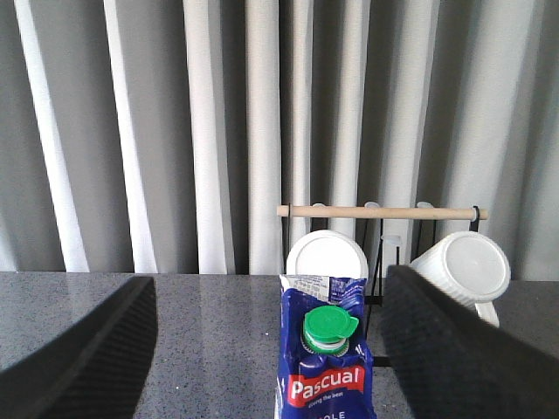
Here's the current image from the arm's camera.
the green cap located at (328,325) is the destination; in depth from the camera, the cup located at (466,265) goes closer
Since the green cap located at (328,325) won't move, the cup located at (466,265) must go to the left in the image to meet it.
